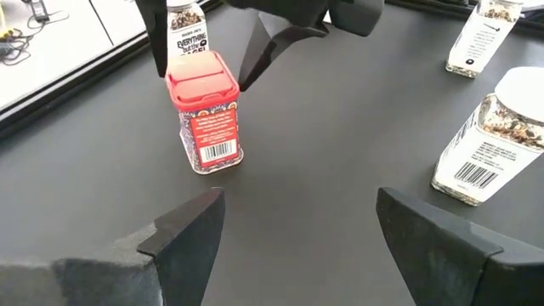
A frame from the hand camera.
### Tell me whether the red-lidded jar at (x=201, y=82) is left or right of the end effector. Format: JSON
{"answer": "left"}

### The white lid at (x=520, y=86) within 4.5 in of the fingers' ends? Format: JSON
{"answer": false}

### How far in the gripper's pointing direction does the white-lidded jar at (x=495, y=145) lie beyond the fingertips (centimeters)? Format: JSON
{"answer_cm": 8.7}

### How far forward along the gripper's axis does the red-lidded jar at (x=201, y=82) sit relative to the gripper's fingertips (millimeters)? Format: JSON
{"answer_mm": 104}

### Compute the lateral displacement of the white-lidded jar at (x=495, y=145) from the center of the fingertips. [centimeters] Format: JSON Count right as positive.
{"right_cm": 14.6}

